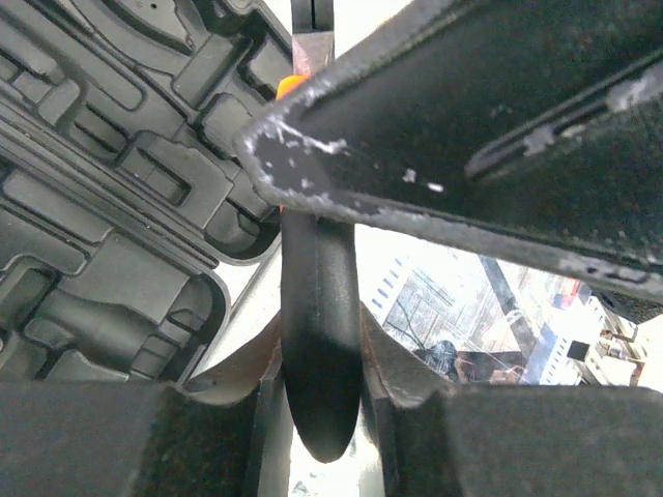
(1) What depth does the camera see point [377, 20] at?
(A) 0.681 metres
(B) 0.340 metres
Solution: B
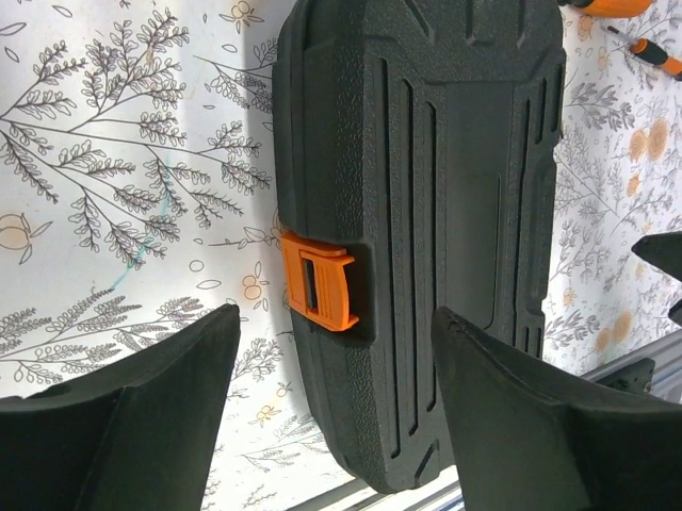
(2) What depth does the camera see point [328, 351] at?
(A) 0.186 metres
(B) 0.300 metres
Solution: A
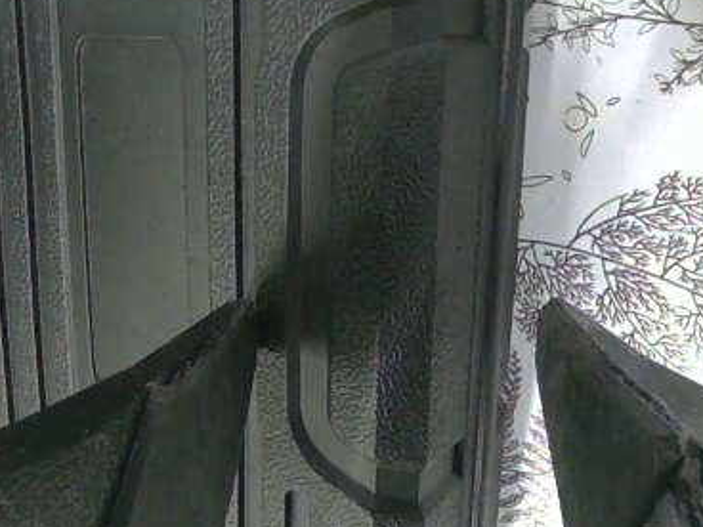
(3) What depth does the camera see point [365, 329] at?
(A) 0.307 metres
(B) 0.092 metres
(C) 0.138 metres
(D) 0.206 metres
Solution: C
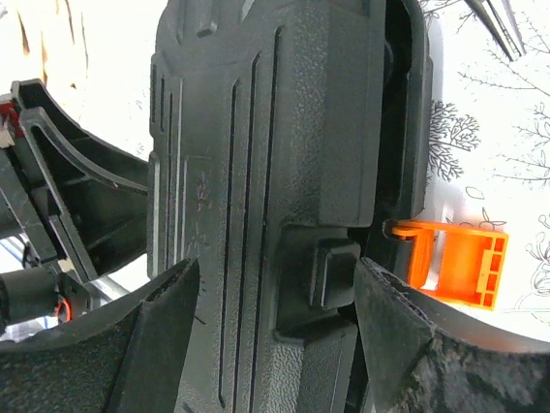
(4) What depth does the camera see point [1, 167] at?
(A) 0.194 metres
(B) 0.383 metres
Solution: A
